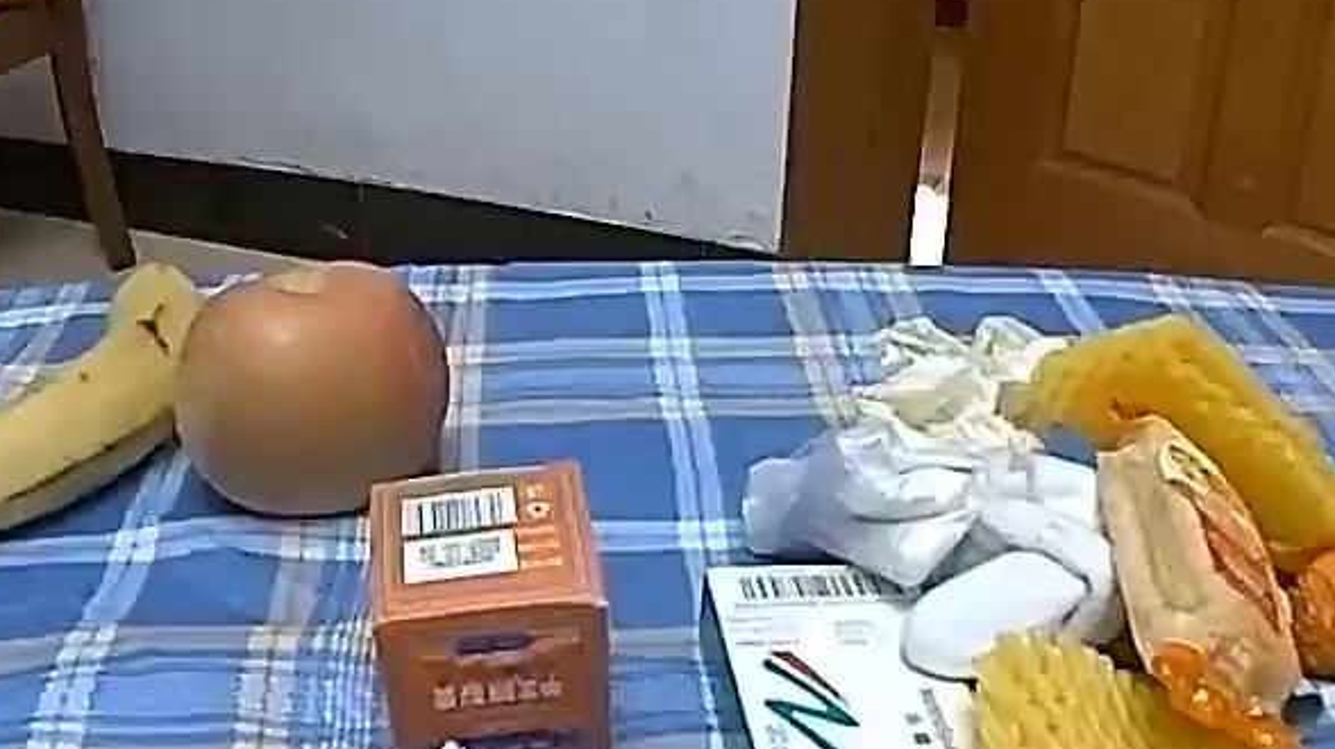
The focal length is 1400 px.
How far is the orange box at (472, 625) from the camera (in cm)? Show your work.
Real span ~ 4.4 cm
Endpoints: (372, 635), (607, 613)
Span in the image = sqrt((607 - 372)**2 + (635 - 613)**2) = 236 px
Distance = focal length * real span / span in the image = 1400 * 4.4 / 236 = 26.1 cm
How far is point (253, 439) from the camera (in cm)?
33.2
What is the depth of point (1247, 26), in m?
1.501
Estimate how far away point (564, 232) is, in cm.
169.8
